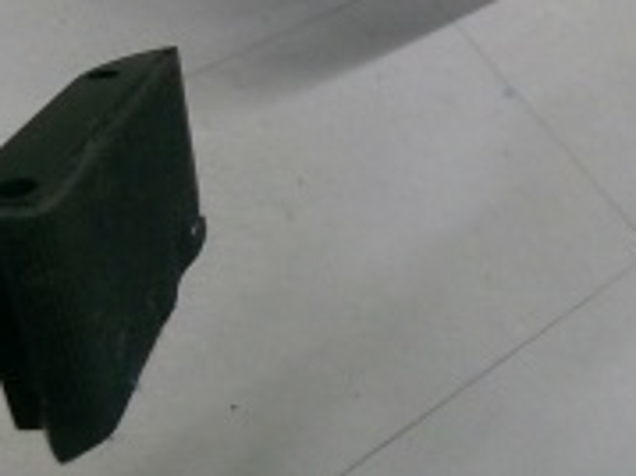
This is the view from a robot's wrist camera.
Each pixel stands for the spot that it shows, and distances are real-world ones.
Q: Distance of the spot at pixel (481, 83) relative to the spot at pixel (502, 431)? No need to be exact. Tell me briefly.
A: About 3 in apart.
Q: What's the distance to the spot at pixel (481, 83) from the camera position? No need to be exact. Tell me briefly.
A: Estimated at 7 in.
Q: distance the spot at pixel (428, 438) and the spot at pixel (325, 371)
No need to be exact. Answer in a sentence.
A: That's roughly 1 in.
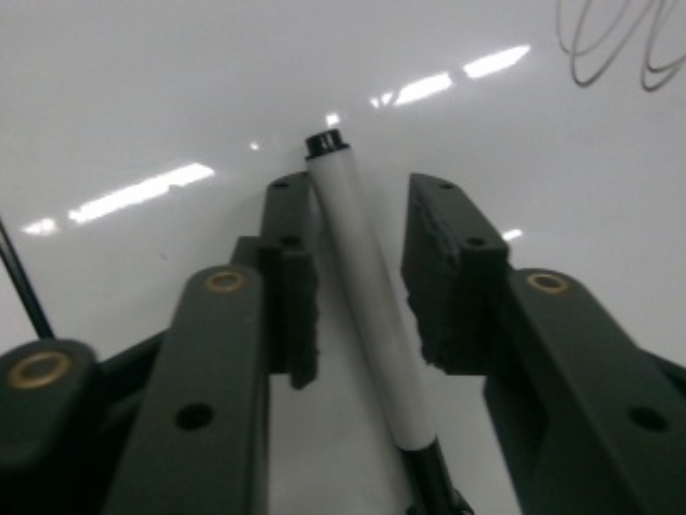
Q: Distance of the spot at pixel (594, 249) relative to the spot at pixel (114, 28)? No need to be exact. Tell me briefly.
A: About 5 in apart.
Q: What's the distance to the spot at pixel (378, 142) from the camera position? No need to be exact. Tell me briefly.
A: Estimated at 4 in.
Q: distance the spot at pixel (509, 211) and the spot at pixel (288, 22)
No need to be exact. Answer in a sentence.
A: That's roughly 3 in.
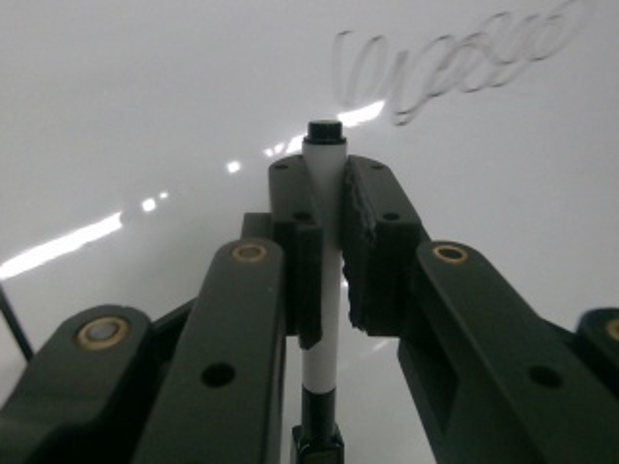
Q: Distance of the spot at pixel (196, 101) relative to the spot at pixel (523, 153)? No need to be exact. Tell me briefly.
A: About 6 in apart.
Q: What's the distance to the spot at pixel (382, 231) from the camera position? No need to be exact. Tell me briefly.
A: Estimated at 3 in.
Q: distance the spot at pixel (382, 231) and the spot at pixel (368, 124)
No need to be exact. Answer in a sentence.
A: That's roughly 4 in.
